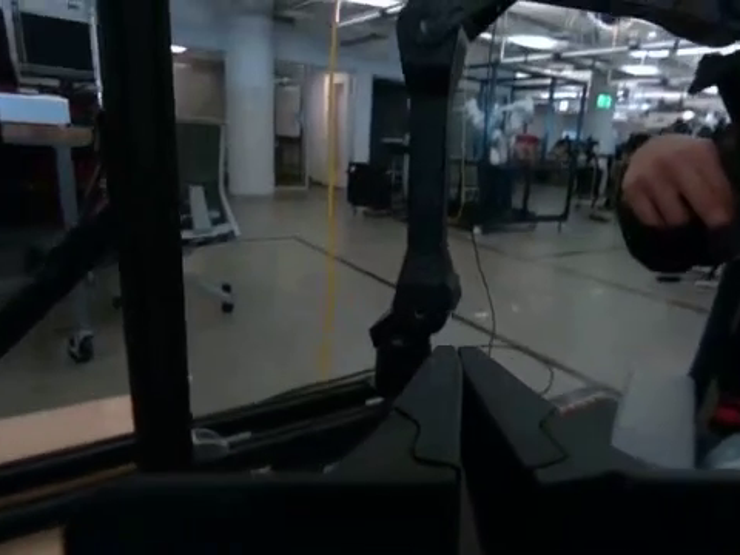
I need to know which is nearer the camera, the surface at [241, 273] or the surface at [73, 366].
1: the surface at [241, 273] 2: the surface at [73, 366]
Answer: 2: the surface at [73, 366]
In this image, is the surface at [256, 356] over 1 m away from the camera?
1: Yes 2: No
Answer: 1: Yes
how far away is the surface at [188, 205] from the camera in this shot
1: 0.76 m 2: 2.78 m 3: 5.31 m 4: 1.46 m
Answer: 2: 2.78 m
which is nearer, the surface at [577, 329] or the surface at [201, 403]
1: the surface at [201, 403] 2: the surface at [577, 329]
Answer: 1: the surface at [201, 403]
Please give distance of the surface at [577, 329] from the surface at [201, 403].
1: 2.17 m 2: 3.62 m
Answer: 1: 2.17 m
How far away does the surface at [487, 381] sit from the point where this was shot?
1: 0.35 m 2: 0.08 m 3: 0.04 m 4: 0.17 m
Answer: 2: 0.08 m
